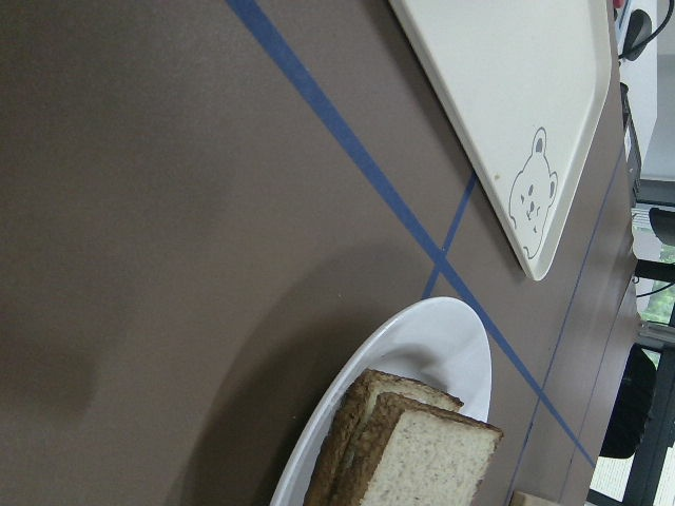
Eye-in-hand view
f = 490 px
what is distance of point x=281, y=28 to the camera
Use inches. 7.3 in, roughly.
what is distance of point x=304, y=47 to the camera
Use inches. 7.8 in, roughly.
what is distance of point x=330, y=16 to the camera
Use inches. 8.1 in, roughly.
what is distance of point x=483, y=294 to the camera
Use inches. 15.9 in, roughly.
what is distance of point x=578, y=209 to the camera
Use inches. 23.0 in, roughly.
